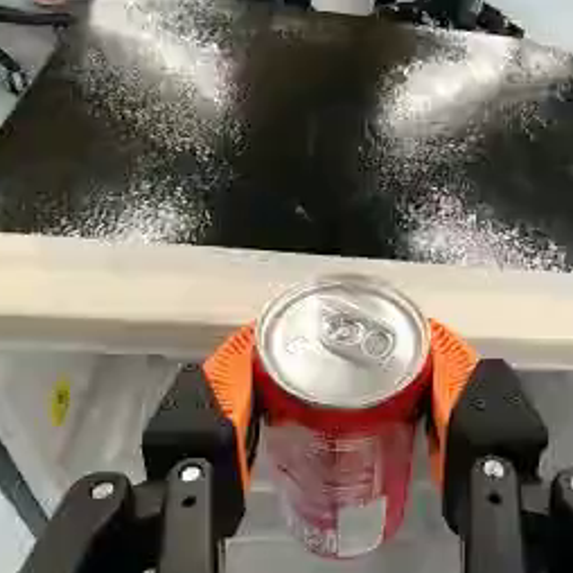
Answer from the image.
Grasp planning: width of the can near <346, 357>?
4.7 cm.
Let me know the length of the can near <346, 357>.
10.5 cm.
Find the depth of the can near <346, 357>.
16.7 cm.
